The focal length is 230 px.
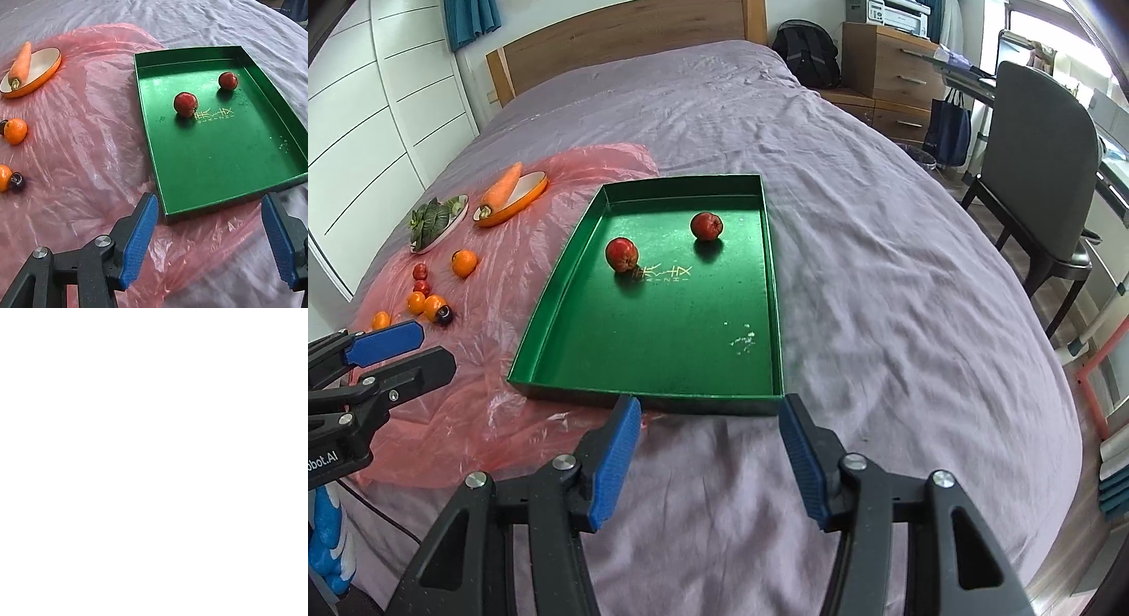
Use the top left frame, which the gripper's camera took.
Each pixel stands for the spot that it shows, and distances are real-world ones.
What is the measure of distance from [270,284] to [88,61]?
1.551ft

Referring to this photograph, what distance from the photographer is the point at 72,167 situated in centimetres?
28.9

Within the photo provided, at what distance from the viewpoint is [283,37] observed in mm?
455

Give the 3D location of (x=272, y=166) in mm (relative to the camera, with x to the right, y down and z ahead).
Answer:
(158, 18, 270)

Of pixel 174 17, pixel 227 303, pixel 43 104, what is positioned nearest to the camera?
pixel 227 303

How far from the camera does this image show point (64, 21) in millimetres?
607

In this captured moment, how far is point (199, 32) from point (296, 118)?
0.339 metres

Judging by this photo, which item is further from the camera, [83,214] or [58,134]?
[58,134]

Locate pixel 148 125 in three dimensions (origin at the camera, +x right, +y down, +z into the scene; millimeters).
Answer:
(-9, -40, 324)

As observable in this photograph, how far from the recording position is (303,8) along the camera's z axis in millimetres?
1143

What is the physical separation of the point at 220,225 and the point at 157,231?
0.068 m

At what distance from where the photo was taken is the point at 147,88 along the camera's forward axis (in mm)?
371

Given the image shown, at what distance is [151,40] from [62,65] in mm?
207

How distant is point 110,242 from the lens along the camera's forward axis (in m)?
0.084

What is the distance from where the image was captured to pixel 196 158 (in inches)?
11.33

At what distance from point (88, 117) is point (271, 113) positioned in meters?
0.290

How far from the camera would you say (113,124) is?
0.317 meters

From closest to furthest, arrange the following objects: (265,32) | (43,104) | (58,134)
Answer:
(58,134) < (43,104) < (265,32)

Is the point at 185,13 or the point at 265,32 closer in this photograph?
the point at 265,32

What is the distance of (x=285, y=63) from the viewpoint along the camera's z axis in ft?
1.251

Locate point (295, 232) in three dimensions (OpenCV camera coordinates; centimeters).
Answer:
(5.5, 3.3, 7.3)

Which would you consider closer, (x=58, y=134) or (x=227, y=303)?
(x=227, y=303)

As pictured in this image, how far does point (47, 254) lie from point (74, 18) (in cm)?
74.2
